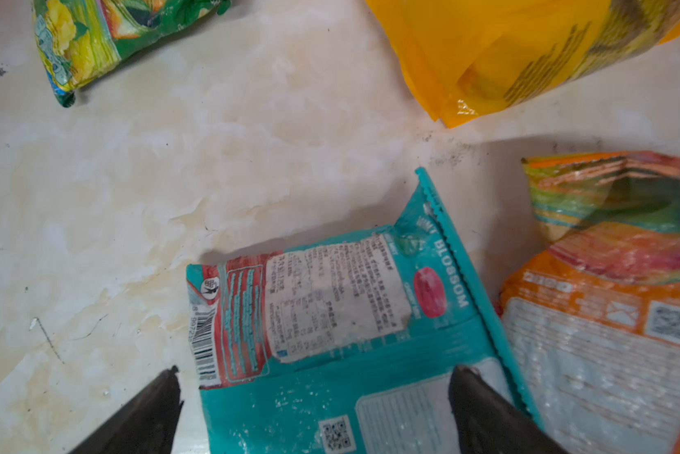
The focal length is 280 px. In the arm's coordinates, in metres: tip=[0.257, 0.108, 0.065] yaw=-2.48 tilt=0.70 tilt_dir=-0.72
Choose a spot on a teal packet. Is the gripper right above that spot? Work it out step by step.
Teal packet: at (334, 332)
Spot straight below the gripper: (316, 369)
Offset right in the image ≈ 0.006 m
Offset up in the image ≈ 0.013 m
Image right, in the arm's axes = (cos(yaw), sin(yaw)) = (cos(-2.48), sin(-2.48)) = (-0.789, -0.614)
Image up, in the arm's axes = (-sin(yaw), cos(yaw)) = (0.614, -0.789)
Move = offset right × image right + offset up × image up = 0.006 × (-0.789, -0.614) + 0.013 × (0.614, -0.789) = (0.003, -0.014) m
Target = tip + move = (0.257, 0.108) + (0.003, -0.014) = (0.260, 0.094) m
Distance to move = √(0.003² + (-0.014)²) = 0.014 m
Lined up (within 0.02 m)? 0.014 < 0.02, so yes
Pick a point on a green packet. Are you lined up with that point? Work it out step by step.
Green packet: at (93, 28)
Spot straight below the gripper: (316, 369)
Offset right in the image ≈ -0.130 m
Offset up in the image ≈ 0.168 m
Image right, in the arm's axes = (cos(yaw), sin(yaw)) = (cos(-2.48), sin(-2.48)) = (-0.789, -0.614)
Image up, in the arm's axes = (-sin(yaw), cos(yaw)) = (0.614, -0.789)
Move = offset right × image right + offset up × image up = -0.130 × (-0.789, -0.614) + 0.168 × (0.614, -0.789) = (0.206, -0.053) m
Target = tip + move = (0.257, 0.108) + (0.206, -0.053) = (0.463, 0.055) m
Distance to move = √(0.206² + (-0.053)²) = 0.213 m
Lined up (within 0.02 m)? 0.213 ≥ 0.02, so no
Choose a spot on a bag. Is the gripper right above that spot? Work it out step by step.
Bag: at (486, 48)
Spot straight below the gripper: (316, 369)
Offset right in the image ≈ 0.070 m
Offset up in the image ≈ 0.116 m
Image right, in the arm's axes = (cos(yaw), sin(yaw)) = (cos(-2.48), sin(-2.48)) = (-0.789, -0.614)
Image up, in the arm's axes = (-sin(yaw), cos(yaw)) = (0.614, -0.789)
Move = offset right × image right + offset up × image up = 0.070 × (-0.789, -0.614) + 0.116 × (0.614, -0.789) = (0.016, -0.135) m
Target = tip + move = (0.257, 0.108) + (0.016, -0.135) = (0.273, -0.027) m
Distance to move = √(0.016² + (-0.135)²) = 0.136 m
Lined up (within 0.02 m)? 0.136 ≥ 0.02, so no
